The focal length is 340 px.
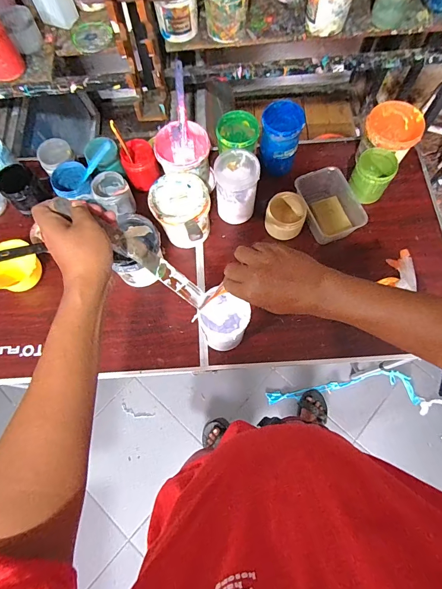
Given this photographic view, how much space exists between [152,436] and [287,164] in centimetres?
107.8

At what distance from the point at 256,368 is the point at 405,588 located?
119.7 cm

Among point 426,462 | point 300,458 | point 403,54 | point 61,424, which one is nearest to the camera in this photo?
point 61,424

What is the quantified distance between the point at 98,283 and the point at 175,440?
43.96 inches

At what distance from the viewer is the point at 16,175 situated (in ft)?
2.635

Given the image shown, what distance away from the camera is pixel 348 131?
1.629 meters

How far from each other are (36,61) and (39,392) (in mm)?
999

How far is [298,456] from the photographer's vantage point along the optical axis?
33.6cm

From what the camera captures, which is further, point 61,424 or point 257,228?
point 257,228

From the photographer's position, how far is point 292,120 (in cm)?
78.6

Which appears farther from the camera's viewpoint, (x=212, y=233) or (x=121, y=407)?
(x=121, y=407)

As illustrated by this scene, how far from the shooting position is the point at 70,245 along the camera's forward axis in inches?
13.90

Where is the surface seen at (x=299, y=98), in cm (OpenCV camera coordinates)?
(37.6, -94.1, 165.3)

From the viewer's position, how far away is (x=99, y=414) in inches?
51.56

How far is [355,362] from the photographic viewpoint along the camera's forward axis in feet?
4.414

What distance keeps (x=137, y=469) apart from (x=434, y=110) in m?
1.600

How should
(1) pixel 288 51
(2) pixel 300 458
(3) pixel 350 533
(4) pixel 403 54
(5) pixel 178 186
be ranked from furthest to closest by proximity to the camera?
(1) pixel 288 51 > (4) pixel 403 54 > (5) pixel 178 186 > (2) pixel 300 458 > (3) pixel 350 533

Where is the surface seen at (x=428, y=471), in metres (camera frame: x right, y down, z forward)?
(0.764, 0.650, 1.268)

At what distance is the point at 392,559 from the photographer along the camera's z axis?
0.703 feet

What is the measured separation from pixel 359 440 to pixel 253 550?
1.226 meters

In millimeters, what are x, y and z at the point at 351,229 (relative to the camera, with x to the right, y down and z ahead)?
(304, -153, 806)

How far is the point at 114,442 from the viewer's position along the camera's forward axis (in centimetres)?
130.5

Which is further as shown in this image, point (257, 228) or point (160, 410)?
point (160, 410)
